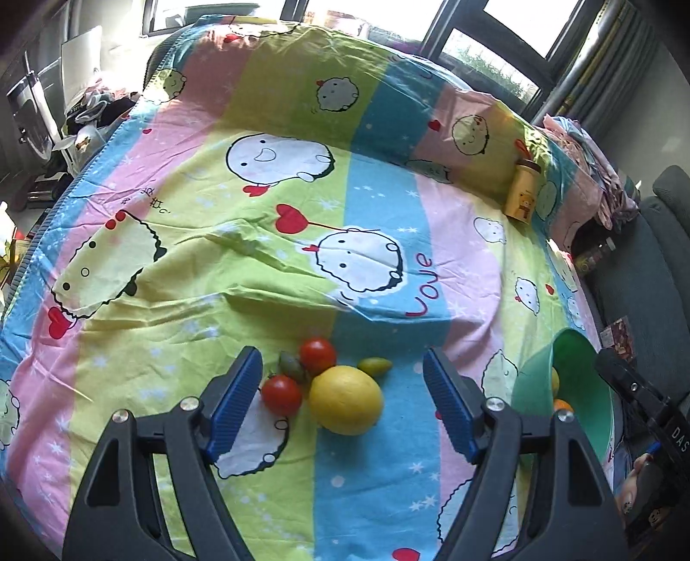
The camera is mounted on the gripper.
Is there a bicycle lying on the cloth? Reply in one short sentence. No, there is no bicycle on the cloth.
distance from camera to pixel x=451, y=298? Tell me briefly. The camera sees pixel x=451, y=298 at a depth of 28.5 cm.
Pixel x=396, y=100 and pixel x=406, y=315: which one is nearer to the camera? Use a full sentence. Between pixel x=396, y=100 and pixel x=406, y=315, the lens is nearest to pixel x=406, y=315.
closer to camera: pixel x=469, y=366 or the point at pixel x=346, y=399? Use a full sentence. For pixel x=469, y=366 versus the point at pixel x=346, y=399, closer to the camera is the point at pixel x=346, y=399.
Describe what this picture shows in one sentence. Two dark gripper fingers reach over a colourful cartoon-print cloth with a few red, green and yellow fruit-like items on it and a green container to the right.
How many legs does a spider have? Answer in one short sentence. A spider has eight legs.
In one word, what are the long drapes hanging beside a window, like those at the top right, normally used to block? Light
